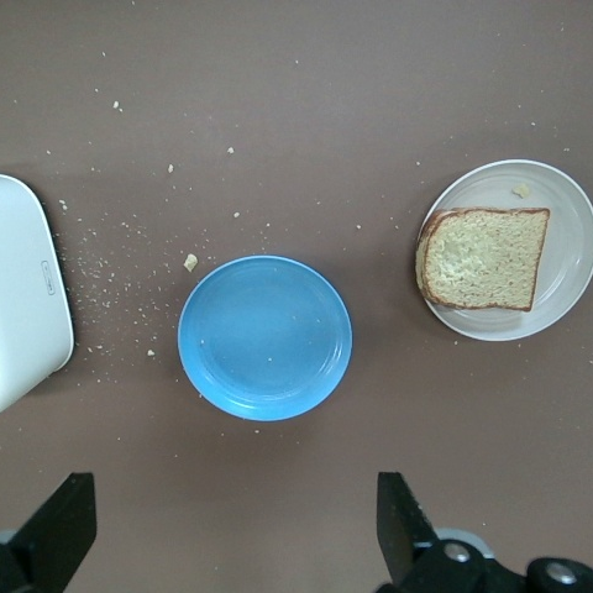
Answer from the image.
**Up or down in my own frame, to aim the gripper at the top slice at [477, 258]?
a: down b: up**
b

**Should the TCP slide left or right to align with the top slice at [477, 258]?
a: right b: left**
a

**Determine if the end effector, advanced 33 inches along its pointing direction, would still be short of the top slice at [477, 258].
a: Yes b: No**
b

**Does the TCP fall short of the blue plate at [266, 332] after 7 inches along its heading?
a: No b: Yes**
b

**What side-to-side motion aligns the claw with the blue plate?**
0.3 inches right

